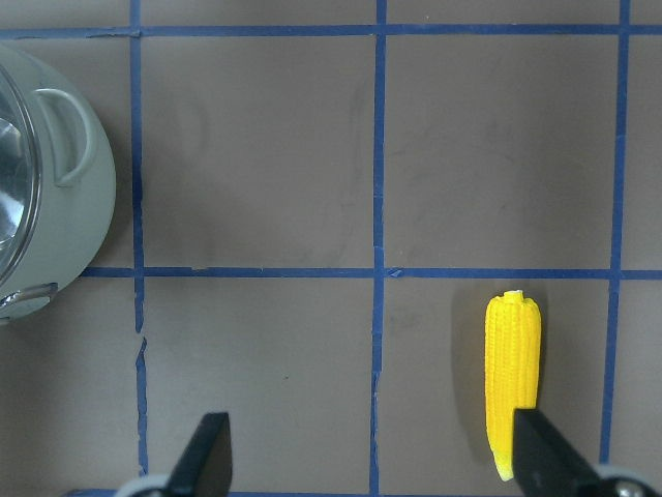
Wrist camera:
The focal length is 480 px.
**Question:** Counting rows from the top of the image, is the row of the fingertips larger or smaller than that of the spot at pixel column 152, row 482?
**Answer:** The row number is smaller for the fingertips.

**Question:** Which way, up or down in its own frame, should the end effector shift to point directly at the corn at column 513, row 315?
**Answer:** In the gripper frame, pointing straight at the corn at column 513, row 315 requires the gripper to move down.

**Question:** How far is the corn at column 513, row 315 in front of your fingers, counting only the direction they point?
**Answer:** About 282 mm.

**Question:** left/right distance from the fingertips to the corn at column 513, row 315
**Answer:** 152 mm right to line up with the corn at column 513, row 315.

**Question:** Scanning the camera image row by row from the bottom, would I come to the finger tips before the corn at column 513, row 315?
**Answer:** Yes.

